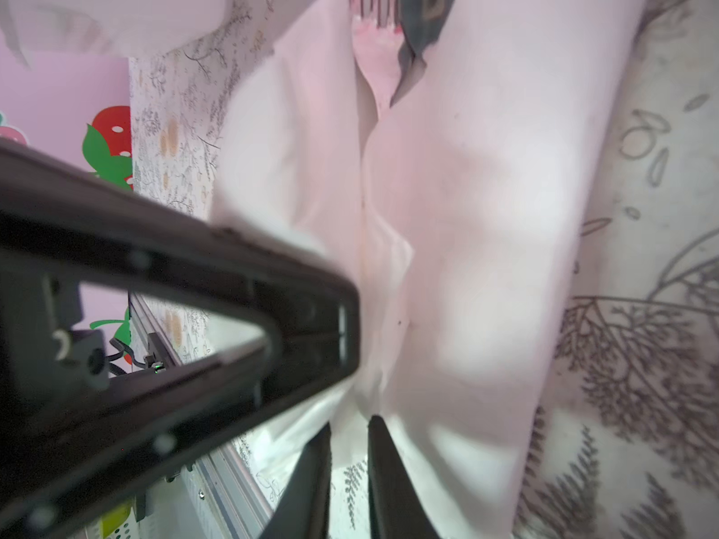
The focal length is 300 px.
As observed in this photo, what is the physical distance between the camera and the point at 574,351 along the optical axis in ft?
0.251

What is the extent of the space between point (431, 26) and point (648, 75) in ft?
0.166

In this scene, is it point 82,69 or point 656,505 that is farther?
point 82,69

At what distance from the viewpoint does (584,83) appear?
0.214ft

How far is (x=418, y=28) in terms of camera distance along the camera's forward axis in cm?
8.5

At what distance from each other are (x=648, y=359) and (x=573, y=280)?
0.067 ft

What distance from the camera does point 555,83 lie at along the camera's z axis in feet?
0.219

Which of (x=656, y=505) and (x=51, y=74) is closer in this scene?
(x=656, y=505)

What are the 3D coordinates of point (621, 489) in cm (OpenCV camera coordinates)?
(6.0, 4.8, 7.3)

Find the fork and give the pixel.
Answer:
(373, 46)

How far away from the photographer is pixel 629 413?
0.071 m

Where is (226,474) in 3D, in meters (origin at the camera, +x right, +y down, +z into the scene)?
(-0.115, 0.165, 0.260)

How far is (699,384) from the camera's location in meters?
0.063

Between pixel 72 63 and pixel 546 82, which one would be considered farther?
pixel 72 63

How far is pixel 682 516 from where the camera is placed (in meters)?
0.066

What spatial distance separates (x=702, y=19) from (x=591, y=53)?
1.6cm

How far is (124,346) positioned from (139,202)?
2.223 ft

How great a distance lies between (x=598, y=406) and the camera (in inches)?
2.93

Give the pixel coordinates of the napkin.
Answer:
(482, 234)
